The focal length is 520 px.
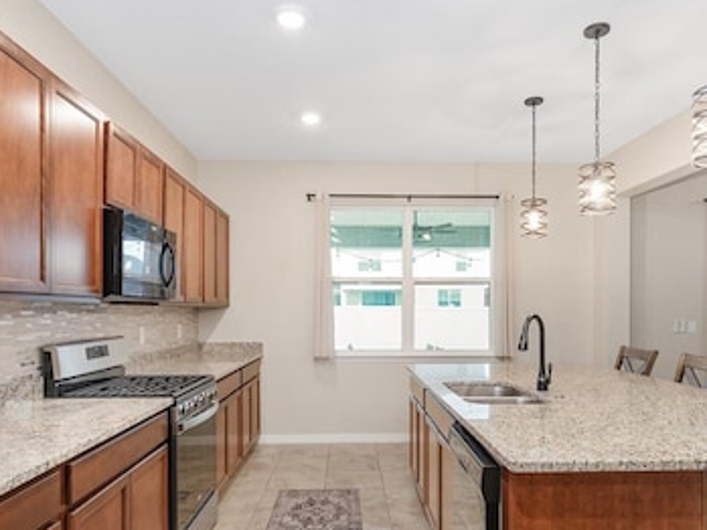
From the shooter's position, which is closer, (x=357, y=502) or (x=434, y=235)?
(x=357, y=502)

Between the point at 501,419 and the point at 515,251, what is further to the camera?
the point at 515,251

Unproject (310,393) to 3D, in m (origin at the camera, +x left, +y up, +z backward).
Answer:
(0.41, -1.27, -4.95)

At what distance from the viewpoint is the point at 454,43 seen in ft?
9.70

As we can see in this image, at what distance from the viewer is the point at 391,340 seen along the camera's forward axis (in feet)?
16.8

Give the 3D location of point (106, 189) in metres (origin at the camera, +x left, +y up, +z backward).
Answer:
(1.18, 0.35, -2.57)

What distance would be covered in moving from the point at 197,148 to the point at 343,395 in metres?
2.65

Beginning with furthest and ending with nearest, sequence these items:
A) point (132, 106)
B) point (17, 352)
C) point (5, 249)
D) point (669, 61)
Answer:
1. point (132, 106)
2. point (669, 61)
3. point (17, 352)
4. point (5, 249)

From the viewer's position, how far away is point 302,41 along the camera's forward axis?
295cm

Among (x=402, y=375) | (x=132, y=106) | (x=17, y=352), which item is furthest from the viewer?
(x=402, y=375)

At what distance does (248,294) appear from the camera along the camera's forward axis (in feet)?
16.6

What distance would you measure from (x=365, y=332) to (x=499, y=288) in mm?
1371

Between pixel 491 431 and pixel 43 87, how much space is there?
2092 millimetres

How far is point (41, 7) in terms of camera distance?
8.66ft

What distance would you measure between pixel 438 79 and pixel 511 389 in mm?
1974

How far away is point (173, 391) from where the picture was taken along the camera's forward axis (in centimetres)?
254

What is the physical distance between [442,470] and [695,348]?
3.98 meters

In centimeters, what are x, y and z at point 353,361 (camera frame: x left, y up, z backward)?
(0, -96, -500)

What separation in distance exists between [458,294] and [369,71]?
8.34 feet

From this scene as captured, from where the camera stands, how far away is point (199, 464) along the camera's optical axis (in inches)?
108

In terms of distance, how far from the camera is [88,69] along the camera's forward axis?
310cm

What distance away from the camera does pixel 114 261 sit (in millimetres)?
2489

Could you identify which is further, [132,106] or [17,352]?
[132,106]
